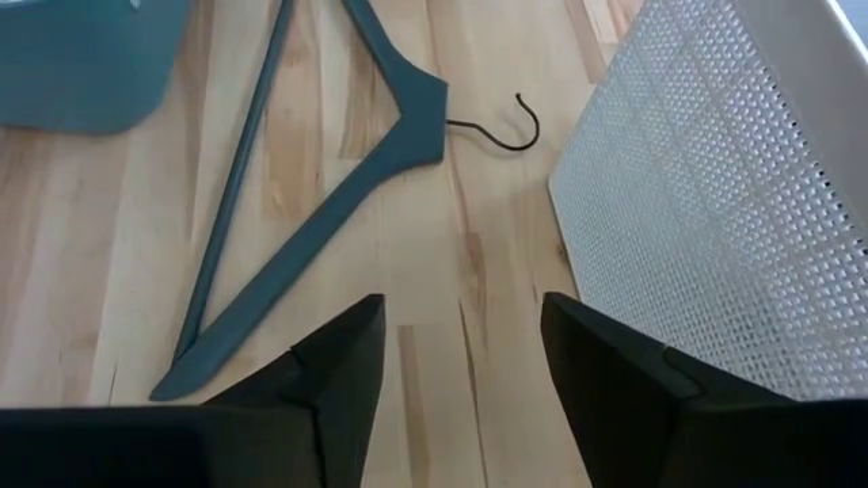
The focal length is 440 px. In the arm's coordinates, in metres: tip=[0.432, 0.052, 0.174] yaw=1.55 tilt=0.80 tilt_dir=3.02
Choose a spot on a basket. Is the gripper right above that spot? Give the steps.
Basket: at (718, 176)
Going straight down, the gripper lands at: (418, 398)
Error right in the picture ~ 0.113 m
Error up in the picture ~ 0.074 m
Picture right, in the arm's axes = (cos(yaw), sin(yaw)) = (cos(1.55), sin(1.55)) = (0.021, 1.000)
Picture up, in the arm's axes = (-sin(yaw), cos(yaw)) = (-1.000, 0.021)
Move = error right * picture right + error up * picture up = 0.113 * (0.021, 1.000) + 0.074 * (-1.000, 0.021) = (-0.072, 0.115) m
Target = tip + move = (0.432, 0.052) + (-0.072, 0.115) = (0.360, 0.167) m
Length of the move = sqrt((-0.072)**2 + 0.115**2) = 0.136 m
Lined up (within 0.02 m)? 0.136 >= 0.02, so no
